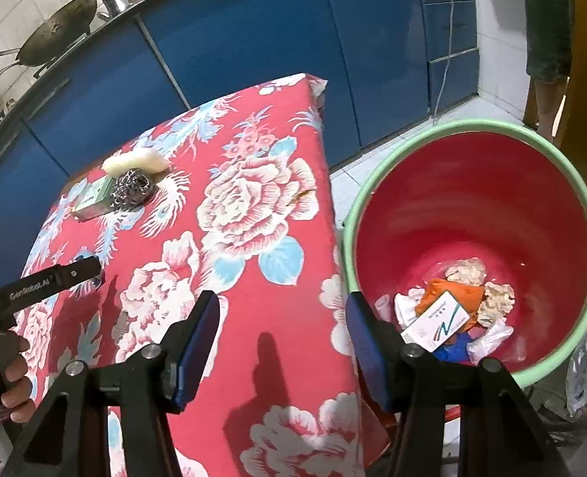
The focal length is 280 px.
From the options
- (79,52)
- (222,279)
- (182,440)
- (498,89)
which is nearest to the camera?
(182,440)

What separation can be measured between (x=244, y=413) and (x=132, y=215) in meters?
0.26

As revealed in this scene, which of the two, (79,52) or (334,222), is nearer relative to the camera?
(334,222)

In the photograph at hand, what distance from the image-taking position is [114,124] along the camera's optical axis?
549 millimetres

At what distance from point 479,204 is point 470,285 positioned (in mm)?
116

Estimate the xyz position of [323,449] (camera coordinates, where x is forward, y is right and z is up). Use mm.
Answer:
(116, 17, -112)

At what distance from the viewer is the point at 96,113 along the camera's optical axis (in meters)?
0.50

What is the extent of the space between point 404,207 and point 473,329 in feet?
0.71

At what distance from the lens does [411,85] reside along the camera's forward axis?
2.833 ft

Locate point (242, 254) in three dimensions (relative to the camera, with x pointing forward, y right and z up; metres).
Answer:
(0.206, -0.038, -0.012)

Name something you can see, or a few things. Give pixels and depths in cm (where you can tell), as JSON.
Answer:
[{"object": "whole bucket", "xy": [468, 206], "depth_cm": 31.3}, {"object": "wok", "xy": [55, 34]}]

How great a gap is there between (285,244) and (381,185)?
125 mm

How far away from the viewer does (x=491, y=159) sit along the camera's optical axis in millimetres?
236

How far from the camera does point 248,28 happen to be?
53.1 centimetres

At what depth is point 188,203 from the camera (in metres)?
0.26

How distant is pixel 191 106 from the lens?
62.1 centimetres

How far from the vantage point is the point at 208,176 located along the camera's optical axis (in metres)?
0.28

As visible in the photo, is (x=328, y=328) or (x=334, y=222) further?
(x=334, y=222)
